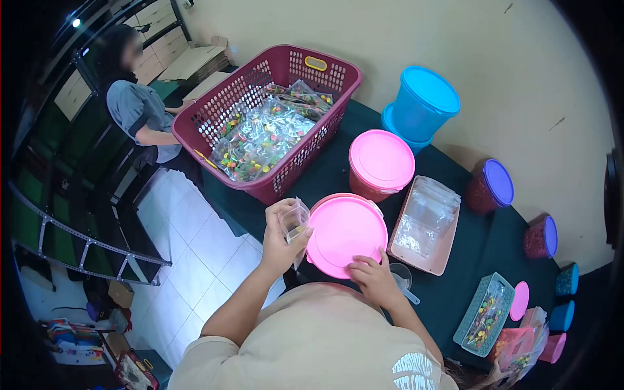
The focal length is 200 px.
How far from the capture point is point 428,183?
2.134 feet

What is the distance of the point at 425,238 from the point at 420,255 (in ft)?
0.209

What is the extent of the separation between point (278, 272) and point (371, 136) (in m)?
0.483

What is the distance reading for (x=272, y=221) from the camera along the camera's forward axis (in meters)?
0.324

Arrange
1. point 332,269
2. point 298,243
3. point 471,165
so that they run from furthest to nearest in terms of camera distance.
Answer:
point 471,165 > point 332,269 > point 298,243

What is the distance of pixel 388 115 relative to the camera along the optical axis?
0.640m

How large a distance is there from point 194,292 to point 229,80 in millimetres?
1552

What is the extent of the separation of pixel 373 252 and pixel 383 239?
45mm

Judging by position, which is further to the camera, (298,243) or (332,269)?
(332,269)

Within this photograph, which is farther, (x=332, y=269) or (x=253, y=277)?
(x=332, y=269)

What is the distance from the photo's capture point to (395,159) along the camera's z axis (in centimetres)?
57.3

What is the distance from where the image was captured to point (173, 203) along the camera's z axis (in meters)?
1.640

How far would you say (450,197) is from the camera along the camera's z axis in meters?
0.632

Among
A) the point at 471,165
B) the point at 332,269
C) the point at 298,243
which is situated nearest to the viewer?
the point at 298,243

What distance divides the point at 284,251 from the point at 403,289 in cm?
45.3

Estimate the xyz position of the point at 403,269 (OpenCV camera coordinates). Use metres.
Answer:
(0.296, 0.241, 0.593)

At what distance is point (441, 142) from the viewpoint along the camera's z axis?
0.827 m

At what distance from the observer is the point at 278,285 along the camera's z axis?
131.9 centimetres

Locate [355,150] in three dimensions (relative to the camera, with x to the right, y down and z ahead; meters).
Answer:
(0.121, -0.145, 0.586)

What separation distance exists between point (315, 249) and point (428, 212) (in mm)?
455

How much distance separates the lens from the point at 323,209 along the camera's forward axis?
503 mm

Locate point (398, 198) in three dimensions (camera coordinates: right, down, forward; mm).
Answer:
(335, 0, 759)
